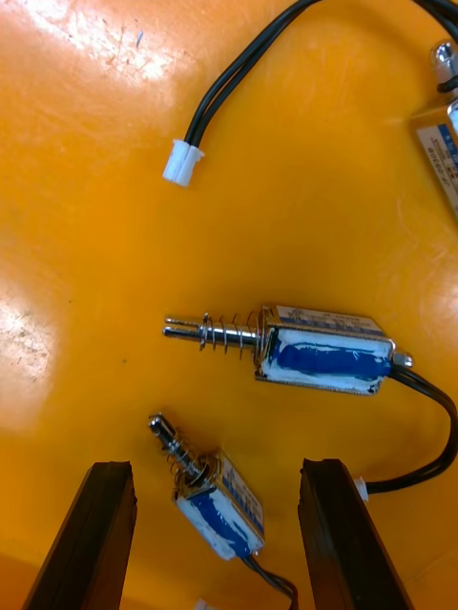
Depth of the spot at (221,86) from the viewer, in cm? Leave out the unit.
8

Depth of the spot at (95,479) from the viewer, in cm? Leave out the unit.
10

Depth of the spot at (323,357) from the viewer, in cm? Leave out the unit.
9

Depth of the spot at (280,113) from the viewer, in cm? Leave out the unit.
8

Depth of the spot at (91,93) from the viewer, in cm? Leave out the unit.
8

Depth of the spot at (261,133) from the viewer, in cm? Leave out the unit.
8

